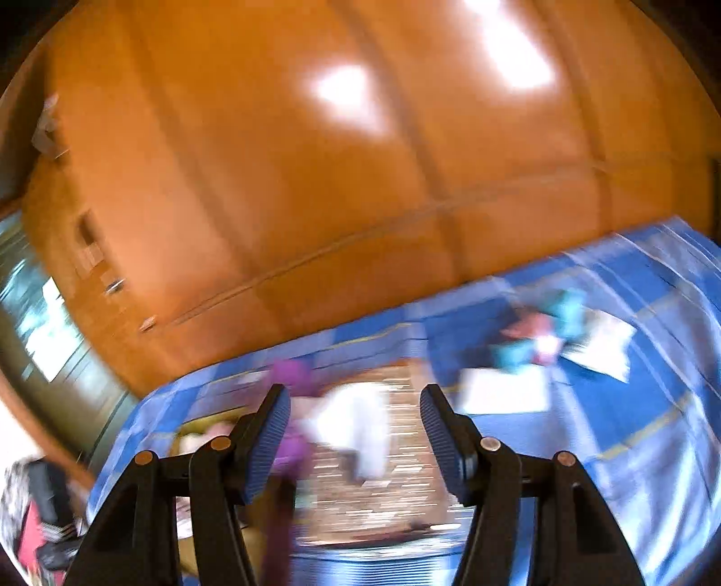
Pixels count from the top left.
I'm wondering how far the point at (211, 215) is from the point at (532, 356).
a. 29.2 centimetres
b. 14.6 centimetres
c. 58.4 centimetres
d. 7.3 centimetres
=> c. 58.4 centimetres
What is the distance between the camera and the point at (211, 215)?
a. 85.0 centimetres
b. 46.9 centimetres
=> b. 46.9 centimetres
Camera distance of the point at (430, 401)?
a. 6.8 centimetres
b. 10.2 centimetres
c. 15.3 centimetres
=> b. 10.2 centimetres
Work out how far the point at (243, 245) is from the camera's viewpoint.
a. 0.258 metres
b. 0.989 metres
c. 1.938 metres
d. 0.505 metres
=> d. 0.505 metres
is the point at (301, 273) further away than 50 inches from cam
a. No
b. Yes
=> a. No
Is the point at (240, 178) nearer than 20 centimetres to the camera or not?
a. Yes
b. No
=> b. No
